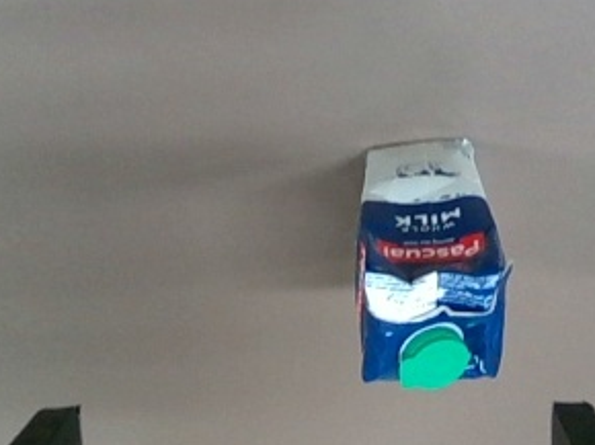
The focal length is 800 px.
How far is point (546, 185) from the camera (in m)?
0.561
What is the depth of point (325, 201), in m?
0.560
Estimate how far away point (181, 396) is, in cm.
59.9
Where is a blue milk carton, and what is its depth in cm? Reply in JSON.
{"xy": [431, 263], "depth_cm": 37.9}
